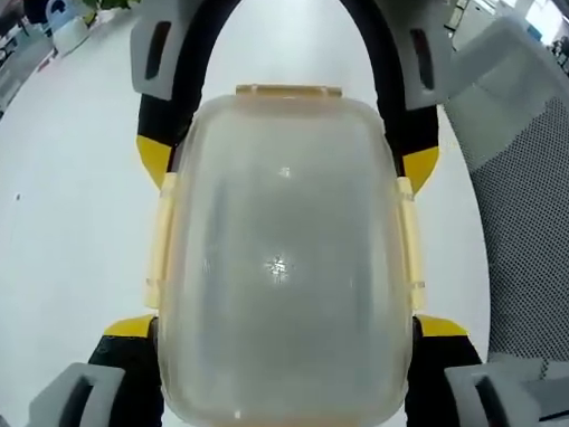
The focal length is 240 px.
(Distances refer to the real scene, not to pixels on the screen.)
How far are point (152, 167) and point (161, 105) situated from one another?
4.3 cm

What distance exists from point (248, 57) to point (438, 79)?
0.803 feet

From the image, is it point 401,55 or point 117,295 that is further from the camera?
point 117,295

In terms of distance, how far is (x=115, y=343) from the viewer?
2.69 inches

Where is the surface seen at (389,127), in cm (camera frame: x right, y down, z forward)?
(4.9, -4.0, 9.9)

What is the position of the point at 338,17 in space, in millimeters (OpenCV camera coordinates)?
(88, -339, 296)

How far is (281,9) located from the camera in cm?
30.4

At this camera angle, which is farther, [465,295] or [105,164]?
[105,164]

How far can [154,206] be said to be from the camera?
176 millimetres

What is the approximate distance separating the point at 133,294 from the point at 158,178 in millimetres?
100

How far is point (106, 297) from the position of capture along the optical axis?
0.485 feet

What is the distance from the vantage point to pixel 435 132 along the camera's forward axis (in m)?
0.09

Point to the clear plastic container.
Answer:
(284, 268)

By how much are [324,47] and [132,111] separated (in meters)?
0.25

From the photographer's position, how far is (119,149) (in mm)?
197

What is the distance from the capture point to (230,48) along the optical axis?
0.25m

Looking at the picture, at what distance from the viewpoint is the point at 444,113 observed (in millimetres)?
219

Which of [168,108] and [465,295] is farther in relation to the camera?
[465,295]

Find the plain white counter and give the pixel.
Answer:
(55,218)
